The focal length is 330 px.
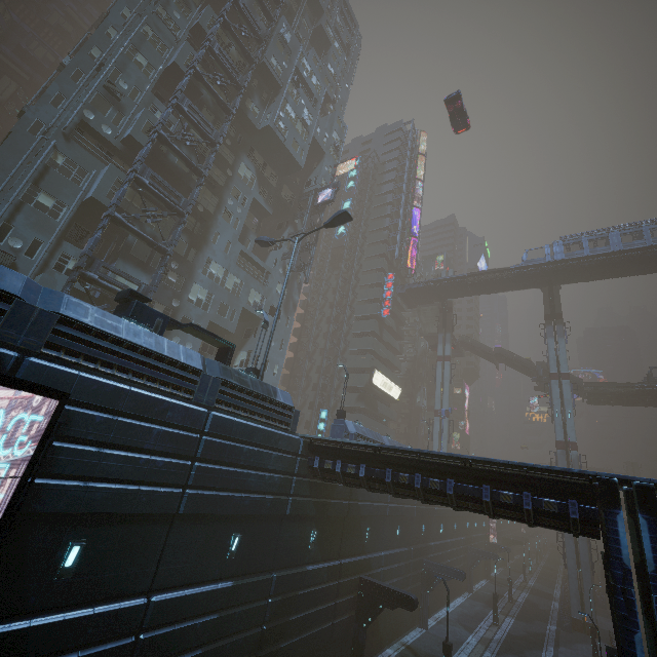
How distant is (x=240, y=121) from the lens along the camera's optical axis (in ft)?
113

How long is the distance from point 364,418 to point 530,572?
1861 inches

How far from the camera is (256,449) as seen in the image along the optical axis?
575 inches

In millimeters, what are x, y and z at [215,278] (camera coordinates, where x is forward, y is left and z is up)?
(30844, 10651, 4675)

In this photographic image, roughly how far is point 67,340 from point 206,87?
28957 millimetres

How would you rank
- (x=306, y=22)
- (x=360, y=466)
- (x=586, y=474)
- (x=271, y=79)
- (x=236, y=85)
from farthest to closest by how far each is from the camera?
(x=306, y=22) → (x=271, y=79) → (x=236, y=85) → (x=360, y=466) → (x=586, y=474)

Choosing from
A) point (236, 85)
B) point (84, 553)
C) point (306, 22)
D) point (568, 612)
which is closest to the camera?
point (84, 553)

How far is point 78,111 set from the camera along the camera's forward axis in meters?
22.1

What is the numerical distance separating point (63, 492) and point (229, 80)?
35208 mm

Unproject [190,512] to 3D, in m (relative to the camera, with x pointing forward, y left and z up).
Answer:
(11.82, 4.97, -6.63)

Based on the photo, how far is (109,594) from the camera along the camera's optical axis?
9.75 metres

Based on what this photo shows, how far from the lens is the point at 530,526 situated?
474 inches

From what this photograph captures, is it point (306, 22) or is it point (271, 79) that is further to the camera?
point (306, 22)

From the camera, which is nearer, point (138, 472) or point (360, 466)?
point (138, 472)

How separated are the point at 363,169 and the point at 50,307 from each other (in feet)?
228

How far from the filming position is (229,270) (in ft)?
105

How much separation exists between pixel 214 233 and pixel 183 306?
792 centimetres

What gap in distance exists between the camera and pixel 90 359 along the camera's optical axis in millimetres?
10141

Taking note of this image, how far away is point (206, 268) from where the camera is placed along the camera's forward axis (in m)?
30.2

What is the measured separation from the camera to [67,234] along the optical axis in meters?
22.7

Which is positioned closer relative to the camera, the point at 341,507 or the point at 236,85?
the point at 341,507

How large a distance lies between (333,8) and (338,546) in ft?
245

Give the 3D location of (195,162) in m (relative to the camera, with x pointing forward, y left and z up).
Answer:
(28.16, 11.39, 14.21)
